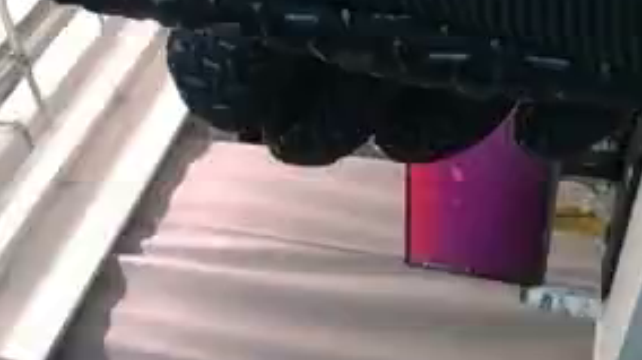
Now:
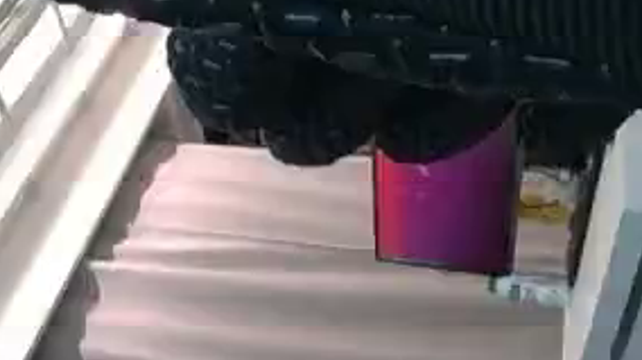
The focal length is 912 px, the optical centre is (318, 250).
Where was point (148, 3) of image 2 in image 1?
on the gripper
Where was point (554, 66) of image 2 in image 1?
on the gripper
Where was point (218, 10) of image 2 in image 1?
on the gripper
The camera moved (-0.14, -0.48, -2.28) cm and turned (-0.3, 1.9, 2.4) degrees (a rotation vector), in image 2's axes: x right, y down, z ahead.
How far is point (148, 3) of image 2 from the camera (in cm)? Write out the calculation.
In image 1: it moves with the camera, so can't triangulate
Depth by eye ≈ 8.0 cm
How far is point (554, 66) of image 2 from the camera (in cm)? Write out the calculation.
In image 1: it moves with the camera, so can't triangulate
Depth by eye ≈ 6.9 cm
